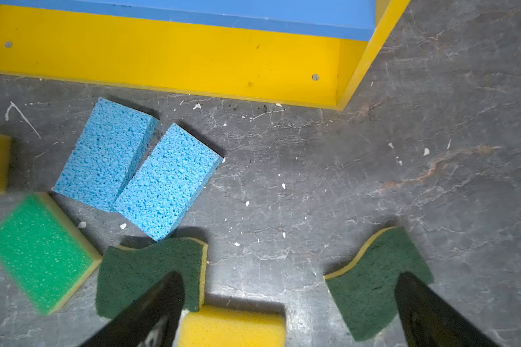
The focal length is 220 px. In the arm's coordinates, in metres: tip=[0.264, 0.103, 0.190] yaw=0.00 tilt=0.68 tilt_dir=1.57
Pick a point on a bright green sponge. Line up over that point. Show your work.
Bright green sponge: pixel (49, 258)
Where the gripper would land: (289, 231)
Gap right in the picture ≈ -0.274 m
Gap up in the picture ≈ -0.023 m
Picture right, in the arm's axes = (cos(yaw), sin(yaw)) = (cos(0.00), sin(0.00)) = (1.000, 0.000)
Picture up, in the arm's axes = (-sin(yaw), cos(yaw)) = (0.000, 1.000)
Move = gap right · picture right + gap up · picture up = -0.274 · (1.000, 0.000) + (-0.023) · (0.000, 1.000) = (-0.274, -0.023) m
Goal = tip + move = (0.264, 0.103) + (-0.274, -0.023) = (-0.010, 0.080) m
Length of the move = √((-0.274)² + (-0.023)²) = 0.275 m
Already lined up (within 0.02 m)? 0.275 ≥ 0.02, so no
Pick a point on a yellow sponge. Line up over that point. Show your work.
Yellow sponge: pixel (217, 329)
Where the gripper would land: (289, 231)
Gap right in the picture ≈ -0.078 m
Gap up in the picture ≈ -0.090 m
Picture right, in the arm's axes = (cos(yaw), sin(yaw)) = (cos(0.00), sin(0.00)) = (1.000, 0.000)
Picture up, in the arm's axes = (-sin(yaw), cos(yaw)) = (0.000, 1.000)
Move = gap right · picture right + gap up · picture up = -0.078 · (1.000, 0.000) + (-0.090) · (0.000, 1.000) = (-0.078, -0.090) m
Goal = tip + move = (0.264, 0.103) + (-0.078, -0.090) = (0.186, 0.013) m
Length of the move = √((-0.078)² + (-0.090)²) = 0.119 m
Already lined up (within 0.02 m)? 0.119 ≥ 0.02, so no
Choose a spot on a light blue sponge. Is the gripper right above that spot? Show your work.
Light blue sponge: pixel (110, 148)
Where the gripper would land: (289, 231)
Gap right in the picture ≈ -0.225 m
Gap up in the picture ≈ 0.098 m
Picture right, in the arm's axes = (cos(yaw), sin(yaw)) = (cos(0.00), sin(0.00)) = (1.000, 0.000)
Picture up, in the arm's axes = (-sin(yaw), cos(yaw)) = (0.000, 1.000)
Move = gap right · picture right + gap up · picture up = -0.225 · (1.000, 0.000) + 0.098 · (0.000, 1.000) = (-0.225, 0.098) m
Goal = tip + move = (0.264, 0.103) + (-0.225, 0.098) = (0.039, 0.201) m
Length of the move = √((-0.225)² + 0.098²) = 0.245 m
Lined up (within 0.02 m)? 0.245 ≥ 0.02, so no
